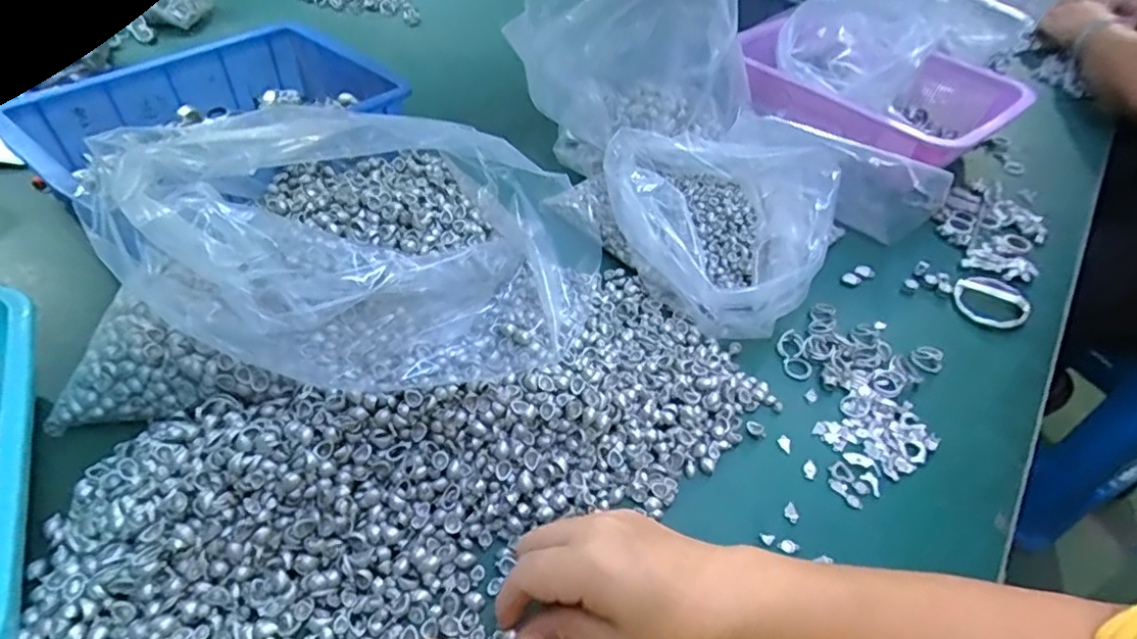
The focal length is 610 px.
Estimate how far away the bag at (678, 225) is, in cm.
54.2
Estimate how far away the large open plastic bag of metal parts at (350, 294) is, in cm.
44.2
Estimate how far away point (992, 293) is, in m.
0.527
